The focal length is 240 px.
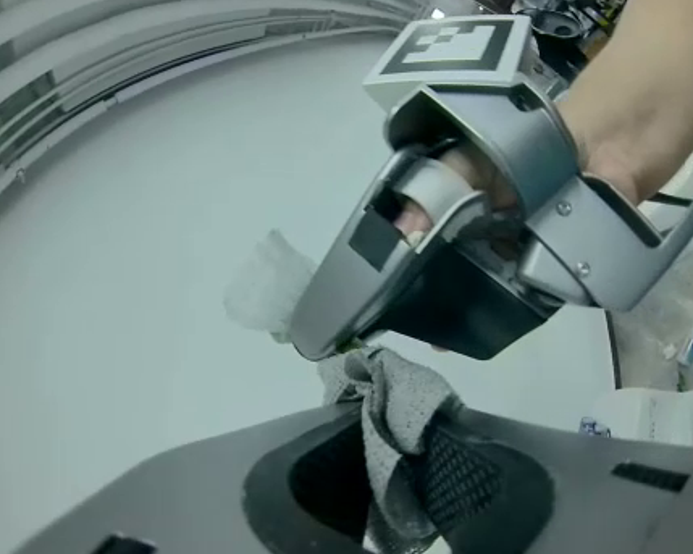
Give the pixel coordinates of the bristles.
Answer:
(265, 294)

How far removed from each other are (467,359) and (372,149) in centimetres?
84.5

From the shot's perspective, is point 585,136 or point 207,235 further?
point 207,235

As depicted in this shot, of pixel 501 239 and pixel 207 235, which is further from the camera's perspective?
pixel 207 235

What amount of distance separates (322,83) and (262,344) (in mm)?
1329

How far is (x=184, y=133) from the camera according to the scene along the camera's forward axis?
735 mm

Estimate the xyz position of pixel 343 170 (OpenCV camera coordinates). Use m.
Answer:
(-0.018, -0.371, 0.816)

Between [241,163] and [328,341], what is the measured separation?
78.7 cm

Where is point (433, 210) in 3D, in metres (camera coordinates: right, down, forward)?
(0.038, -0.030, 0.101)

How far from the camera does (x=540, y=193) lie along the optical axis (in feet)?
0.27

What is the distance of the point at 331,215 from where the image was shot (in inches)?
27.95

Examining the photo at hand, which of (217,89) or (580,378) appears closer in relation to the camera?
(580,378)

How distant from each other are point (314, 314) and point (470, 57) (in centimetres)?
14.9

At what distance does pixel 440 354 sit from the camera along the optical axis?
572mm

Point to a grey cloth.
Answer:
[399, 435]

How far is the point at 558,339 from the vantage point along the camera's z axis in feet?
2.23

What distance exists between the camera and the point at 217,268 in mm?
556

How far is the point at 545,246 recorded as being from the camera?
8.6 cm

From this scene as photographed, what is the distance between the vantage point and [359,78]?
49.85 inches
